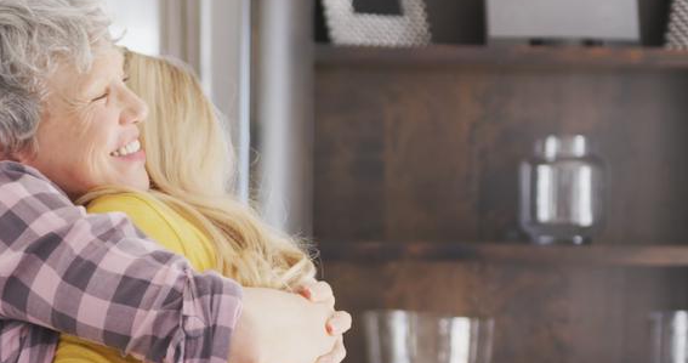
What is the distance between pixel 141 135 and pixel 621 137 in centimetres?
145

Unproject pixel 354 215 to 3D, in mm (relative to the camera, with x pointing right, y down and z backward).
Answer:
(20, 64, -2376)

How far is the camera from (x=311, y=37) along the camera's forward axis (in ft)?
6.83

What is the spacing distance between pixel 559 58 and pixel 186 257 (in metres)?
1.20

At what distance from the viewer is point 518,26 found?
7.41 feet

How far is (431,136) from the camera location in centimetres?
241

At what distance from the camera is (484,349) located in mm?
2141

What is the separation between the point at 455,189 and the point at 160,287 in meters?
1.48

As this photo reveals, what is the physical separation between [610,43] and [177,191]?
128 centimetres

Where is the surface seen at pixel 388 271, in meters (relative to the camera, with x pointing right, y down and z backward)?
(0.08, 0.17, -2.38)

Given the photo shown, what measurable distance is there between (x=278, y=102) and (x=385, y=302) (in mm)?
511

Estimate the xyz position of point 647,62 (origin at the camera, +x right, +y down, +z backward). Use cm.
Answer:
(50, -20, -217)

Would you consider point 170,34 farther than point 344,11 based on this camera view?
Yes

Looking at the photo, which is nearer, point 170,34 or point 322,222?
point 322,222

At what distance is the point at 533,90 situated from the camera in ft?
7.99

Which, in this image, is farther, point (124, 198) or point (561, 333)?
point (561, 333)

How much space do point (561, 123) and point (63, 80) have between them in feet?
4.83

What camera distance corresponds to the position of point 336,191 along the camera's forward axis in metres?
2.38

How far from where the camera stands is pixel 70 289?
99cm

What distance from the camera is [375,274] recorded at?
2377 millimetres

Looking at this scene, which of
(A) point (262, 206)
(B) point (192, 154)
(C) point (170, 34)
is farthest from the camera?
(C) point (170, 34)

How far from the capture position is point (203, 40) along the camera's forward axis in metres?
2.68

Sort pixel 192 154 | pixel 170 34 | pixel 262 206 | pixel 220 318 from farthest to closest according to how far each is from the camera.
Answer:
pixel 170 34, pixel 262 206, pixel 192 154, pixel 220 318
